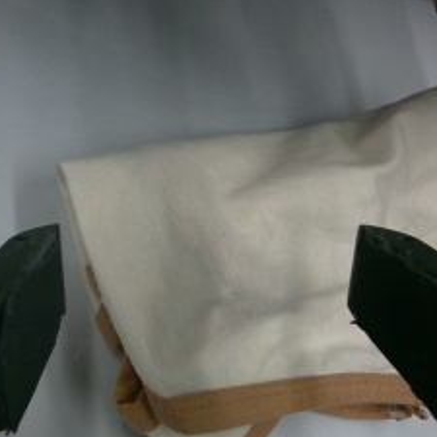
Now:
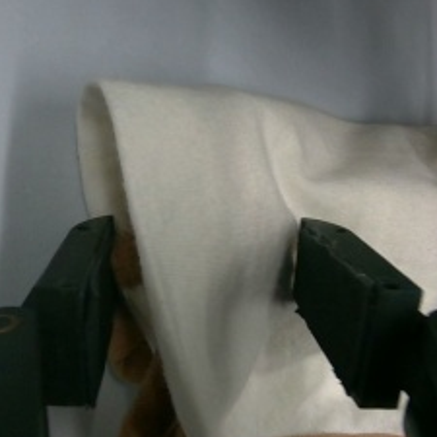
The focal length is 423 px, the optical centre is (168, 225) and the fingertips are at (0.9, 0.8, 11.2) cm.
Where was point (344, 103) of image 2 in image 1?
[268, 115]
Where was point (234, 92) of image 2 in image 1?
[156, 147]
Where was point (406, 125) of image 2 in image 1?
[331, 120]
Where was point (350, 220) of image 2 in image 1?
[282, 207]
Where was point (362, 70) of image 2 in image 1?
[279, 86]
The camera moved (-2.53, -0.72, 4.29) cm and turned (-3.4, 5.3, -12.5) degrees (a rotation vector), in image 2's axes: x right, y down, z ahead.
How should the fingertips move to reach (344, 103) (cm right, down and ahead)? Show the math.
Match in image 1: (268, 115)
Lens distortion: small
Corrected for the turn = (268, 115) rotated by (3.4, -5.3, 12.5) degrees = (253, 111)
Parallax in x = 253 - 344 = -91 px
Pixels from centre = 253 - 168 = 85 px
Depth = (focal length × move right - pixels from centre × move ahead) / parallax = (423 × (-2.53) - 85 × 4.29) / (-91) = (-1070.19 - 364.65) / (-91) = -1434.84 / (-91) = 15.8 cm
Right of the camera = (x - centre x) × depth / focal length = (344 - 168) × 15.8 / 423 = 6.6 cm
Down from the camera = (y - centre y) × depth / focal length = (103 - 225) × 15.8 / 423 = -4.6 cm
Offset = (right, down, depth) - fingertips = (6.6, -4.6, 15.8) - (0.9, 0.8, 11.2) = (5.7, -5.4, 4.6) cm
If I closed now, would that point be between the fingertips? no
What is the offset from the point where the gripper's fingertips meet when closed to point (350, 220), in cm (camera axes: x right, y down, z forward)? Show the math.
Match in image 1: (282, 207)
Lens distortion: small
Corrected for the turn = (282, 207) rotated by (3.4, -5.3, 12.5) degrees = (245, 203)
Parallax in x = 245 - 350 = -105 px
Pixels from centre = 245 - 168 = 77 px
Depth = (focal length × move right - pixels from centre × move ahead) / parallax = (423 × (-2.53) - 77 × 4.29) / (-105) = (-1070.19 - 330.33) / (-105) = -1400.52 / (-105) = 13.3 cm
Right of the camera = (x - centre x) × depth / focal length = (350 - 168) × 13.3 / 423 = 5.7 cm
Down from the camera = (y - centre y) × depth / focal length = (220 - 225) × 13.3 / 423 = -0.2 cm
Offset = (right, down, depth) - fingertips = (5.7, -0.2, 13.3) - (0.9, 0.8, 11.2) = (4.8, -1.0, 2.1) cm
If I closed now, would that point be between the fingertips? no
